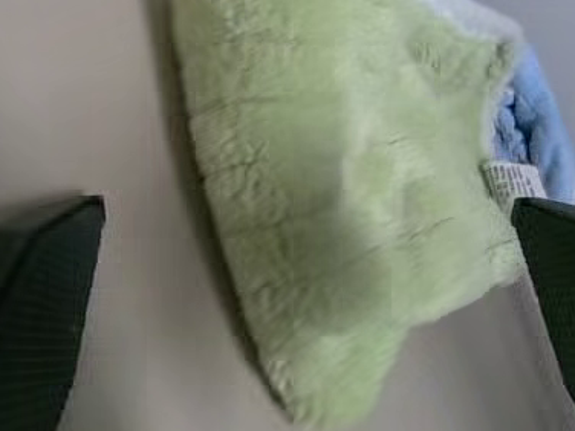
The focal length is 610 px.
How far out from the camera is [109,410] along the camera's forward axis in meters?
0.092

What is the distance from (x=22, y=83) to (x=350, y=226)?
69 mm

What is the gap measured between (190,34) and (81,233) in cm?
5.3

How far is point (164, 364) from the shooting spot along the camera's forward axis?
0.104 meters

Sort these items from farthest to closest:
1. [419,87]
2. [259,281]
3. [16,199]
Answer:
[419,87]
[259,281]
[16,199]

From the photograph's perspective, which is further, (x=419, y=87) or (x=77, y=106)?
(x=419, y=87)

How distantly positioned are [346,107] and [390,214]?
2.8 cm

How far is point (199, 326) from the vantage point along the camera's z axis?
0.113 metres

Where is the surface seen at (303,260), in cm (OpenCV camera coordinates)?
(0.3, 0.9, 12.4)

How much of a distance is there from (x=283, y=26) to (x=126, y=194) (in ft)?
0.155

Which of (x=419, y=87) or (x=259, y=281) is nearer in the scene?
(x=259, y=281)

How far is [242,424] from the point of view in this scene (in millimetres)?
115

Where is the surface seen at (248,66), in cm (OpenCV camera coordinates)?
(-0.8, -3.0, 11.9)

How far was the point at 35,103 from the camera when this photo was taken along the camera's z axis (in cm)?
9.6

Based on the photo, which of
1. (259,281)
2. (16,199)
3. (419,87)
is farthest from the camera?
(419,87)

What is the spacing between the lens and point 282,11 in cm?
12.2

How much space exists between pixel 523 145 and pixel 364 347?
31.3 cm

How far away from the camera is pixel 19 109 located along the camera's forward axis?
9.3cm

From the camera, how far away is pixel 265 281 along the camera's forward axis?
4.81 inches

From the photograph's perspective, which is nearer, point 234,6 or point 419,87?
point 234,6

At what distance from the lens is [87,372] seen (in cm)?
9.1

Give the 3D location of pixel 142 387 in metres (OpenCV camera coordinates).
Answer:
(-0.024, 0.028, 0.099)
